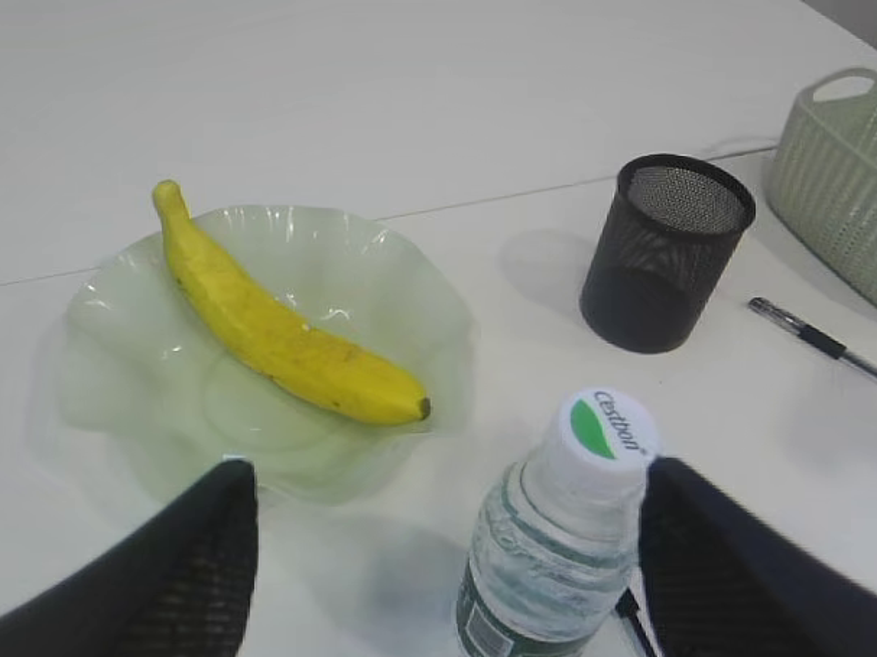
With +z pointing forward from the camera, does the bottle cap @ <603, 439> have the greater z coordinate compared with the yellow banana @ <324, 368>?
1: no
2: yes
1
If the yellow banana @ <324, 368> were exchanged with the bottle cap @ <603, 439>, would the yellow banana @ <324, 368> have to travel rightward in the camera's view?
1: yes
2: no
1
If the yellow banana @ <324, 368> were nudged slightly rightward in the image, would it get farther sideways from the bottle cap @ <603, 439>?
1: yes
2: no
2
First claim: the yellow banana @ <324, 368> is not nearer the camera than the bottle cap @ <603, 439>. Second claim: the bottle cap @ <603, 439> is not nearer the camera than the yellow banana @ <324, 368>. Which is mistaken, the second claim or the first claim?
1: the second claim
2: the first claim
1
